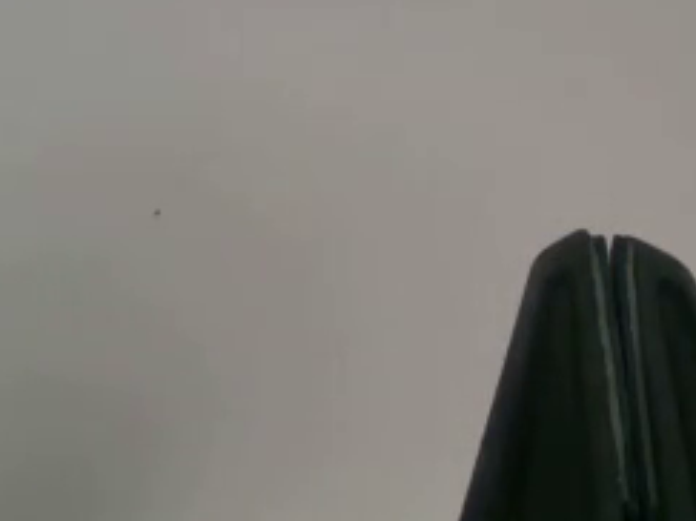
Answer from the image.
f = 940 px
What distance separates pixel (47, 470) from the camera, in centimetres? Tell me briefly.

The depth of pixel (47, 470) is 30.7 centimetres.

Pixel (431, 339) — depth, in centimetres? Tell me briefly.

The z-distance from the camera to pixel (431, 339) is 33.3 centimetres.

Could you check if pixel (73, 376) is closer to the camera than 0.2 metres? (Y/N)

N

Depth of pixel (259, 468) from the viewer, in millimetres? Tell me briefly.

The z-distance from the camera to pixel (259, 468) is 305 millimetres.

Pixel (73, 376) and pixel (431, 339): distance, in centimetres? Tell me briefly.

From pixel (73, 376) to pixel (431, 339) it is 11.7 centimetres.

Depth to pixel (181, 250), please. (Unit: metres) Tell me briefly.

Looking through the camera, pixel (181, 250) is about 0.358 metres away.

